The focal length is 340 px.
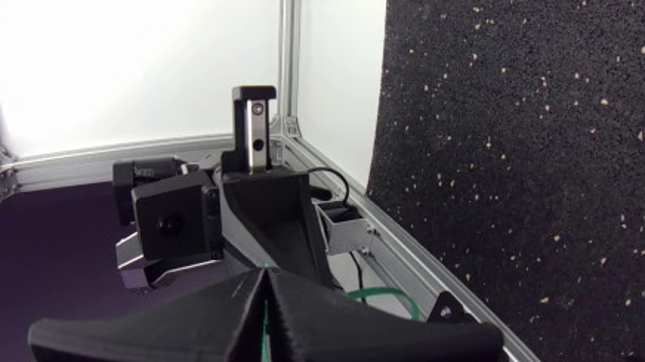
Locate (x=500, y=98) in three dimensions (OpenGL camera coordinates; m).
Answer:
(0.176, 0.079, -0.289)

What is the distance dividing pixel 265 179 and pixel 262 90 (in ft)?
0.155

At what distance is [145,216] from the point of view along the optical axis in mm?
182

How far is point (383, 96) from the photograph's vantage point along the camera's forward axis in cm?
46.5

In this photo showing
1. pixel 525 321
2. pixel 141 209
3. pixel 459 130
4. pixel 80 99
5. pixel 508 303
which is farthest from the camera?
pixel 80 99

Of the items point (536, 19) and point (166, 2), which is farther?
point (166, 2)

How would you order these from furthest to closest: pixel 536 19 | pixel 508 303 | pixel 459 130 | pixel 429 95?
pixel 429 95 → pixel 459 130 → pixel 508 303 → pixel 536 19

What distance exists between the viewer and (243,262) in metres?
0.163

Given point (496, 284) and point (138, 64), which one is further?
point (138, 64)

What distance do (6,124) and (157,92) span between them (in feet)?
1.320

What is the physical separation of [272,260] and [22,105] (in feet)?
2.617

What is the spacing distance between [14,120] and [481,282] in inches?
37.35

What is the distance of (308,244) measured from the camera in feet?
0.515

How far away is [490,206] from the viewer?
31.8cm

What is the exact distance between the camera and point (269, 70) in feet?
2.530

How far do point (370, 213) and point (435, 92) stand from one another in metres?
0.204

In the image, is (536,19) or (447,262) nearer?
(536,19)

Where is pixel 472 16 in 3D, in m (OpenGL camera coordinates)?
(0.162, 0.168, -0.296)

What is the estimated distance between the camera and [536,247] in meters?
0.266

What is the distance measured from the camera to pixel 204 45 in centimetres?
68.2

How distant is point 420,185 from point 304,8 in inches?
19.67

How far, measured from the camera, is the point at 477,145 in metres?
0.327

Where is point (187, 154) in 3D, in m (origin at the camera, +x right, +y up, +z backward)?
(-0.311, 0.063, -0.732)
